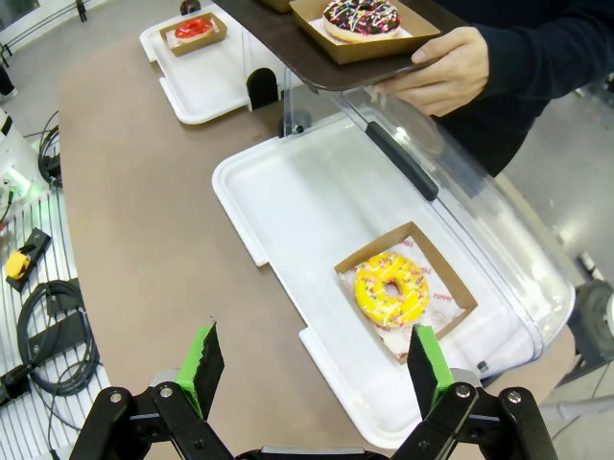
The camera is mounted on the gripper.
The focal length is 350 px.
The spot at pixel (73, 78) or the spot at pixel (282, 346), farther from camera? Answer in a sentence. -> Of the spot at pixel (73, 78) and the spot at pixel (282, 346), the more distant from the viewpoint is the spot at pixel (73, 78).
The yellow donut seen at (391, 289) or the spot at pixel (65, 377), farther from camera? Answer in a sentence. -> Of the yellow donut seen at (391, 289) and the spot at pixel (65, 377), the more distant from the viewpoint is the spot at pixel (65, 377).
The spot at pixel (211, 71) or the spot at pixel (140, 24), farther from camera? Answer in a sentence. -> Of the spot at pixel (211, 71) and the spot at pixel (140, 24), the more distant from the viewpoint is the spot at pixel (140, 24).
Where along the depth axis is the spot at pixel (327, 57), counting from the camera? In cm, please. Answer in a sentence. -> The depth of the spot at pixel (327, 57) is 31.6cm.
What's the camera's distance to the spot at pixel (349, 75)? In cm, please. Answer in a sentence. -> Seen from the camera, the spot at pixel (349, 75) lies at a depth of 30.3cm.
Q: distance between the yellow donut seen at (391, 289) and the spot at pixel (282, 346)? In cm, please. Answer in a sentence. -> In the real scene, the yellow donut seen at (391, 289) and the spot at pixel (282, 346) are separated by 14.9cm, point to point.
